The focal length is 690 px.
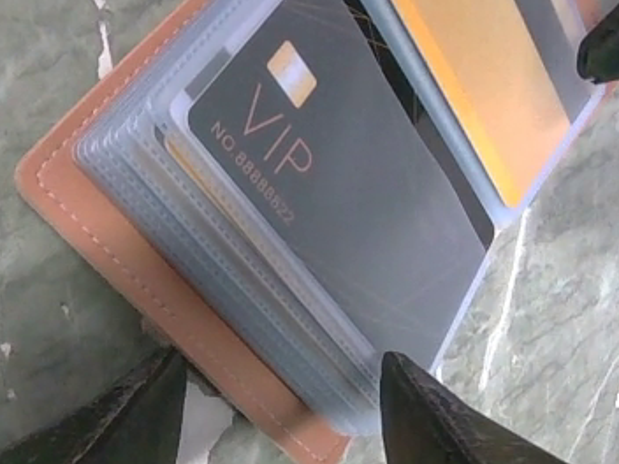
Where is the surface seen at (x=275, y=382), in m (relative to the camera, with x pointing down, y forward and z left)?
(0.035, 0.159, 0.008)

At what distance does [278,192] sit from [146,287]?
0.113ft

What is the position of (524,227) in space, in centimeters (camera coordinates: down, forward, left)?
(-0.1, 21.4, -6.6)

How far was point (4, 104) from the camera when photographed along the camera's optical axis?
126 mm

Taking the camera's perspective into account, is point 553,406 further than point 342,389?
Yes

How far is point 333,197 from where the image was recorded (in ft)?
0.471

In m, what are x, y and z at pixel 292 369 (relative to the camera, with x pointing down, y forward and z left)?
(0.031, 0.152, 0.004)

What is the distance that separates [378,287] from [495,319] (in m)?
0.072

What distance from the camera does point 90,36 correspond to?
134mm

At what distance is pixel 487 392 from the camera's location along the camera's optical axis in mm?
213

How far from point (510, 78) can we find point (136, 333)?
4.53 inches

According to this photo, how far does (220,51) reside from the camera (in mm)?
127

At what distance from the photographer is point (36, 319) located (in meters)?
0.133

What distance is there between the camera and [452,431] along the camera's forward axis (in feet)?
0.317

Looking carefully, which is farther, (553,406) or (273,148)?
(553,406)

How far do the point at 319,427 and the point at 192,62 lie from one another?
3.68 inches

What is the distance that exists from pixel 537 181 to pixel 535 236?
28 mm

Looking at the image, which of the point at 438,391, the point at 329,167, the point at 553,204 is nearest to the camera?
the point at 438,391

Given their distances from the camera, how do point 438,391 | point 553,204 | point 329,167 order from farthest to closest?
point 553,204 → point 329,167 → point 438,391

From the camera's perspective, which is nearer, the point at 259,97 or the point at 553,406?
the point at 259,97

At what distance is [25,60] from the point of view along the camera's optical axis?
0.418 ft

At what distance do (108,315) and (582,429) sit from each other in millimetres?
184

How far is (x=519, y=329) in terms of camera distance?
21.8 cm
